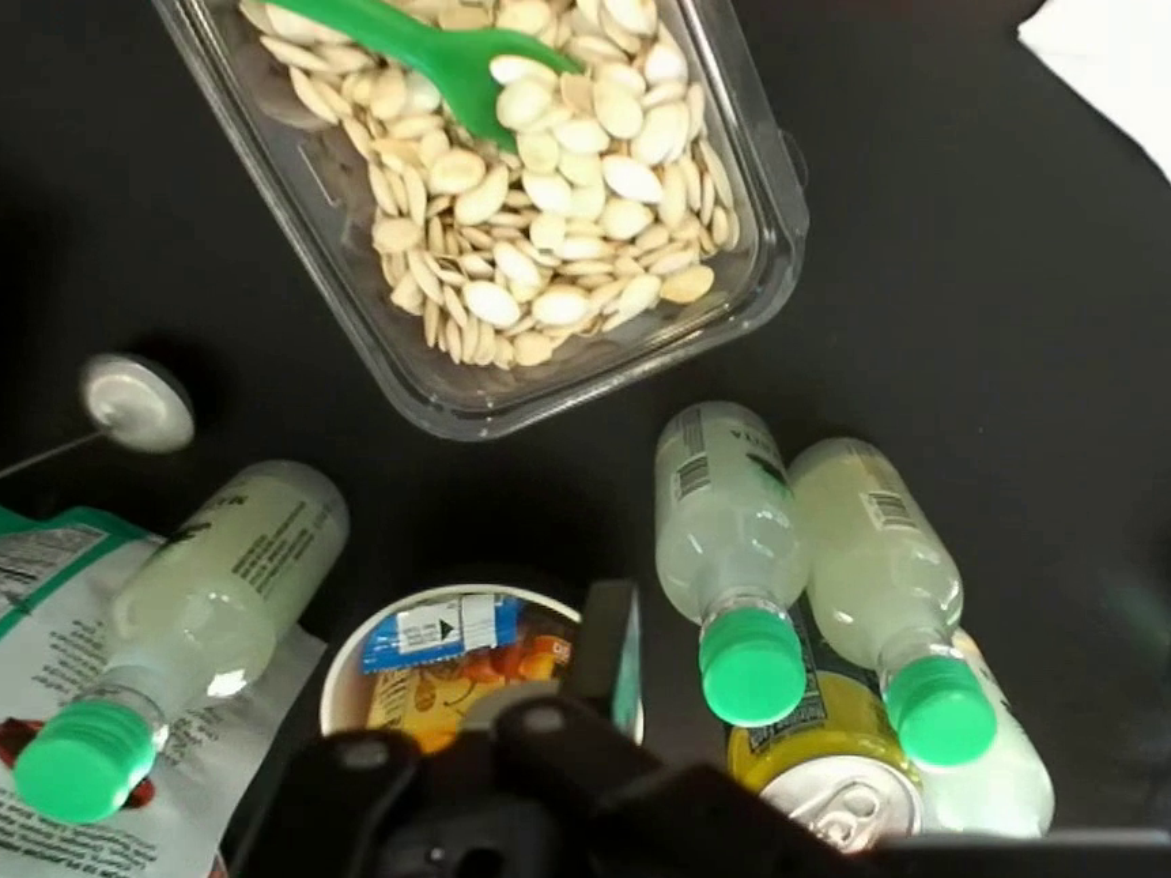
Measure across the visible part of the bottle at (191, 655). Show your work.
Real span ≈ 4.4 cm
Opposite edges: (123, 587), (231, 695)
Span in pixels = √((231 - 123)² + (695 - 587)²) = 153 px
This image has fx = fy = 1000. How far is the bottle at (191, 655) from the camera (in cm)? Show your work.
Distance from the camera = focal length · real span / span in pixels = 1000 · 4.4 / 153 = 28.8 cm
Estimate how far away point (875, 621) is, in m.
0.294
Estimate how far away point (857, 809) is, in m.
0.287
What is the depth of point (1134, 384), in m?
0.401
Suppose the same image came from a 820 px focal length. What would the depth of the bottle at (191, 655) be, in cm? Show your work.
Distance from the camera = focal length · real span / span in pixels = 820 · 4.4 / 153 = 23.6 cm
